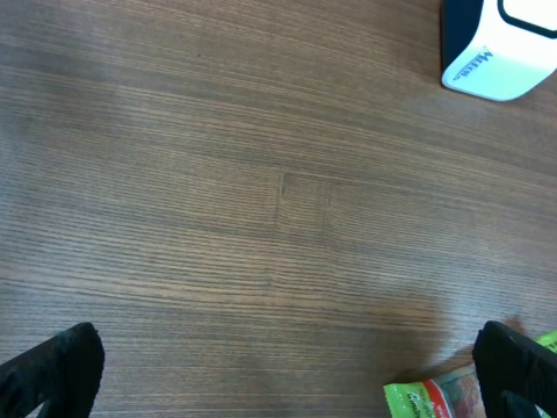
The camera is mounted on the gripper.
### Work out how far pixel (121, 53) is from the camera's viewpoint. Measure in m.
0.258 m

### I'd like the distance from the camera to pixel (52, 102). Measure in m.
0.239 m

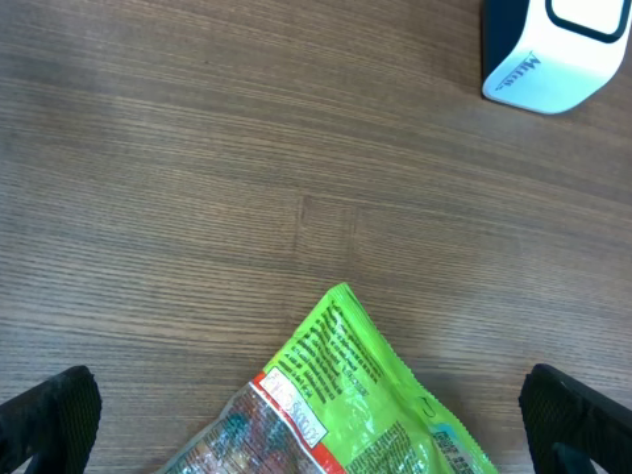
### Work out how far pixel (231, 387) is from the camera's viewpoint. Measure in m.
0.235 m

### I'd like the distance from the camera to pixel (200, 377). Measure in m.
0.231 m

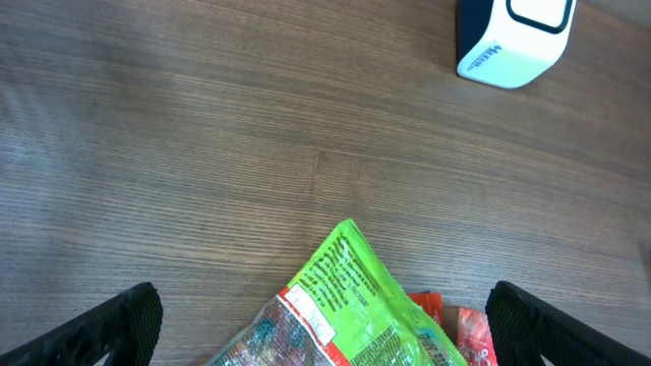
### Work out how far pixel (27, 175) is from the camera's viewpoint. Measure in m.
0.207 m

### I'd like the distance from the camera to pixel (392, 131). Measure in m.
0.298 m

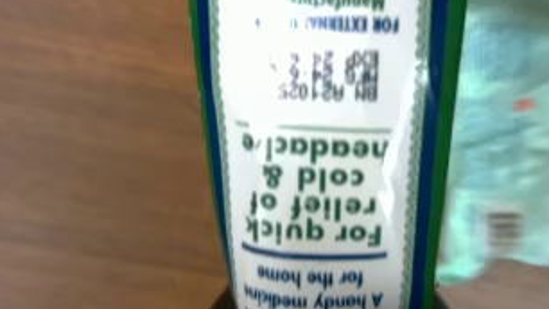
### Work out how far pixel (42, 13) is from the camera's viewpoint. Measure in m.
0.222 m

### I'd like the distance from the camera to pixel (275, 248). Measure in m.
0.066 m

